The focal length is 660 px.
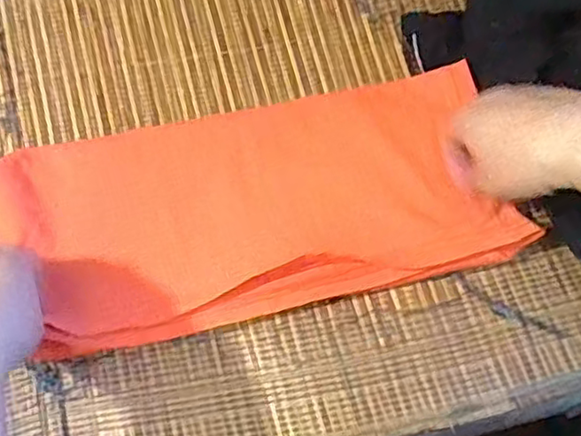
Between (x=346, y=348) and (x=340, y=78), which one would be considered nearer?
(x=346, y=348)

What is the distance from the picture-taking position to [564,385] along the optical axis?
430 mm

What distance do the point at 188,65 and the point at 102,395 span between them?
245 millimetres

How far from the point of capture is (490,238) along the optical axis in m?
0.447

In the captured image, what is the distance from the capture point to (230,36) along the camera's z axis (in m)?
0.498

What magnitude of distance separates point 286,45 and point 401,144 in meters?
0.119

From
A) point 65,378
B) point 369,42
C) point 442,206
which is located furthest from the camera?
point 369,42

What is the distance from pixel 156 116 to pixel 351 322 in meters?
0.204

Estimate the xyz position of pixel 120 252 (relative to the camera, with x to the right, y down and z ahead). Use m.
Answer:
(-0.113, 0.023, 0.433)

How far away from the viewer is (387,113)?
18.44 inches

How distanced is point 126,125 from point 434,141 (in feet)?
0.722

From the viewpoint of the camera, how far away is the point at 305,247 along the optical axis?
439mm

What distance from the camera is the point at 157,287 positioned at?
42.9 centimetres

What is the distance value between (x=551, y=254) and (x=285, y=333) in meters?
0.191

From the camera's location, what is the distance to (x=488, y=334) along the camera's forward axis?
0.439 metres

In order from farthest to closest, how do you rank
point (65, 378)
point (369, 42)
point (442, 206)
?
point (369, 42) > point (442, 206) > point (65, 378)

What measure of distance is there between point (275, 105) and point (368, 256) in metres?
0.129

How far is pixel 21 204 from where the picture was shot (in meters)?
0.433

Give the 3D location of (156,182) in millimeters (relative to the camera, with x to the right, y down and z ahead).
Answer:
(-94, -25, 453)

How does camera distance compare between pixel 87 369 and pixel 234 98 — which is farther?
pixel 234 98

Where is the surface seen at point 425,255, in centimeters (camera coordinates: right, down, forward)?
(9.0, 2.5, 44.7)

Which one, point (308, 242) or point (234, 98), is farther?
point (234, 98)

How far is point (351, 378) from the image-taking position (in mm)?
426
